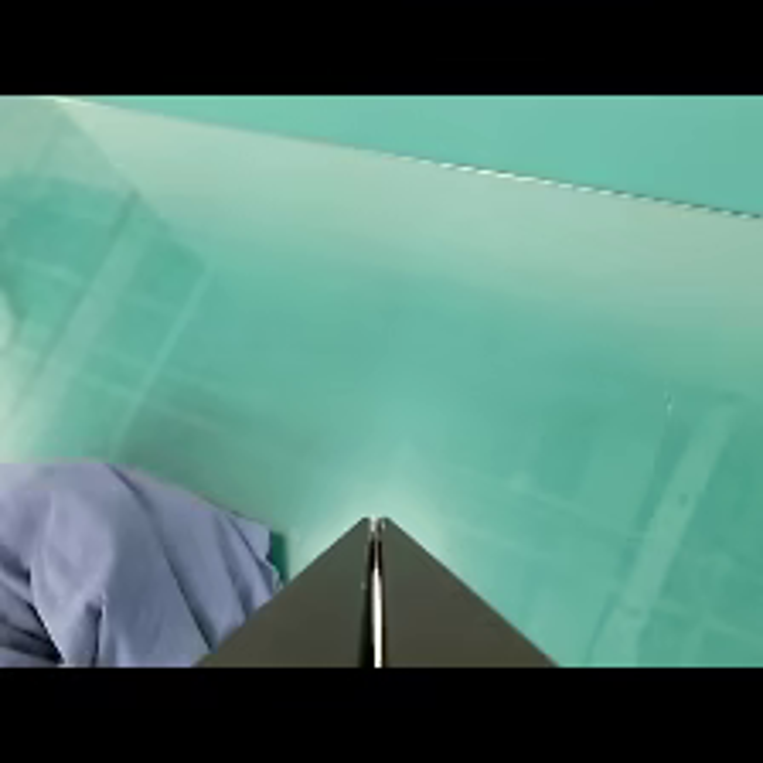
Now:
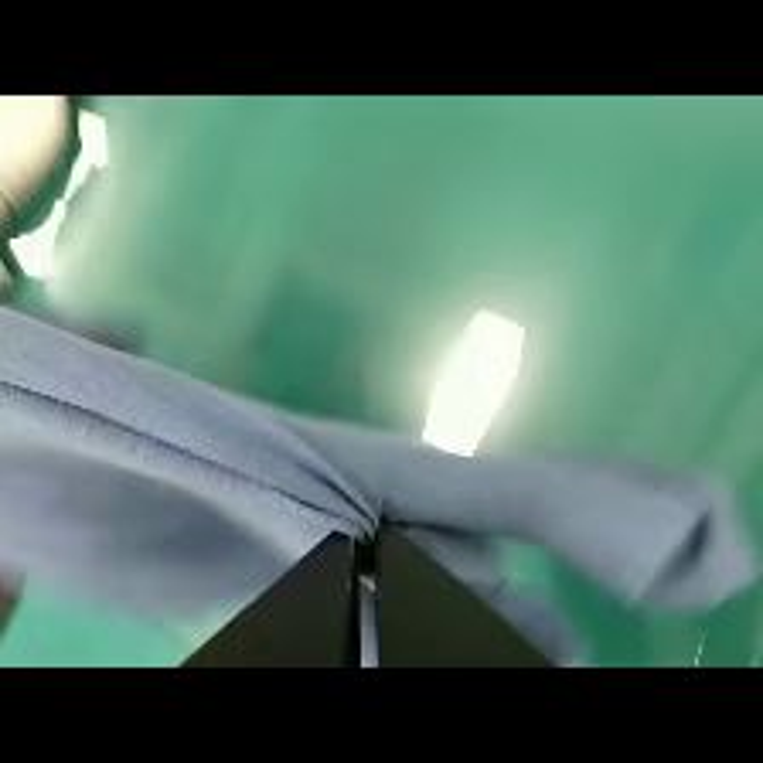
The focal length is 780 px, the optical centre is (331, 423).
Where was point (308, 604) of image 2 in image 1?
on the gripper
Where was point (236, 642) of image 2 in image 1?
on the gripper
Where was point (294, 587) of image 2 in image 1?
on the gripper
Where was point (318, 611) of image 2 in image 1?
on the gripper
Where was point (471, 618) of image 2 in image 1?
on the gripper
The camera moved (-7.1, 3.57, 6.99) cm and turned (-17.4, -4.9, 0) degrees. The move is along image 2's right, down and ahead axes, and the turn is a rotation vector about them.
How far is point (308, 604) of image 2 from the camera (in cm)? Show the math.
Match in image 1: it moves with the camera, so can't triangulate
Estimated depth ≈ 12.1 cm
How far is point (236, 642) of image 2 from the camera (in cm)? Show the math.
Match in image 1: it moves with the camera, so can't triangulate
Estimated depth ≈ 11.0 cm
